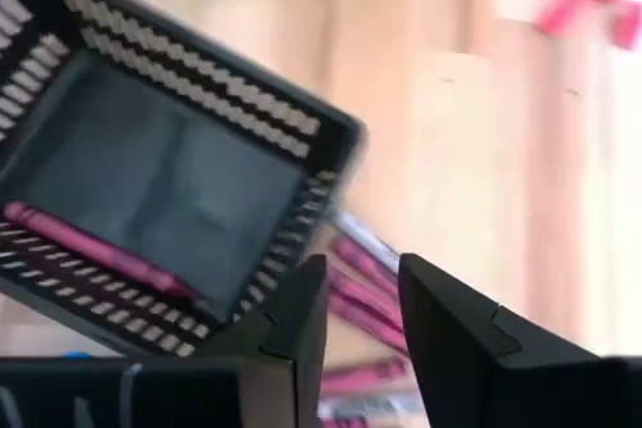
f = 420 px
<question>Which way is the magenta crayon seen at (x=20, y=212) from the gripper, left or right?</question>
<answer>Left, no doubt.</answer>
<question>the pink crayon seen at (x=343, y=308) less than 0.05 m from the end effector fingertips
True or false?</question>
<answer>False</answer>
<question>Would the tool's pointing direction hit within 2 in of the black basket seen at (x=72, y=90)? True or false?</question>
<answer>False</answer>
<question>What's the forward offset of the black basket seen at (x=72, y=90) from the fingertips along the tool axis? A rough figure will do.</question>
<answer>Approx. 11 cm.</answer>
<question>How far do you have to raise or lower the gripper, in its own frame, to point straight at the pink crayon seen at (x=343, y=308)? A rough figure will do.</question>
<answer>The gripper should go 6 cm down.</answer>
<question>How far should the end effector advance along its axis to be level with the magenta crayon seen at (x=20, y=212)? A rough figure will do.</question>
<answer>8 cm along the approach axis.</answer>
